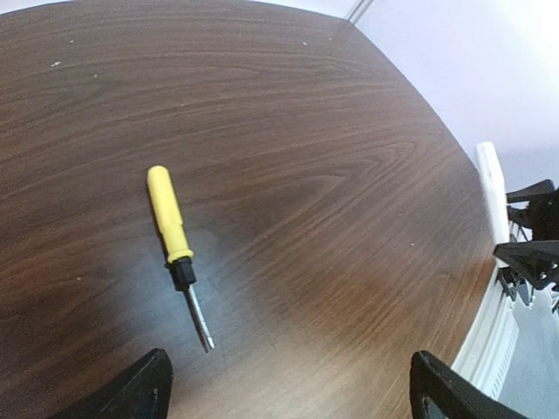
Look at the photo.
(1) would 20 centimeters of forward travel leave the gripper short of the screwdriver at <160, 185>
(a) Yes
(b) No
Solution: (b) No
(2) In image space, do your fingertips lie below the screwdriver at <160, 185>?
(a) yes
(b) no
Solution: (a) yes
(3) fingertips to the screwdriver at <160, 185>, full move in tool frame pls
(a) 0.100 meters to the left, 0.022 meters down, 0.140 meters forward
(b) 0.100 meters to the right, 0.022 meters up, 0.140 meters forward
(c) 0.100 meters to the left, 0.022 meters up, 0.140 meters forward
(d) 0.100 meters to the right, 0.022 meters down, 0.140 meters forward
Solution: (c) 0.100 meters to the left, 0.022 meters up, 0.140 meters forward
